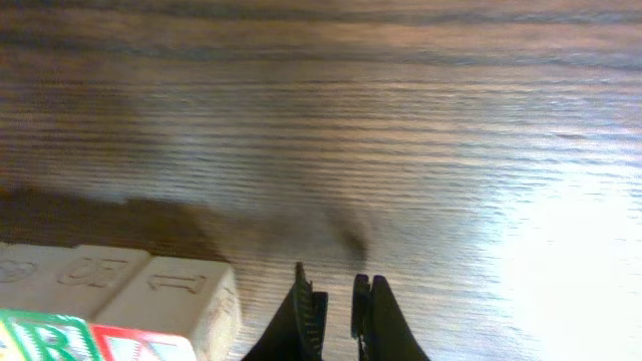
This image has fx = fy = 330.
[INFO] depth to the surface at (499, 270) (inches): 3.8
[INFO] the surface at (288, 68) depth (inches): 3.2
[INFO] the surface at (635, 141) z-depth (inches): 3.0
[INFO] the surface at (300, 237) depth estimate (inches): 4.1
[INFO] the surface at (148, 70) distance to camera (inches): 3.5
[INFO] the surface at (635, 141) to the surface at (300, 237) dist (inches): 3.5
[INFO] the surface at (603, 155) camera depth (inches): 3.1
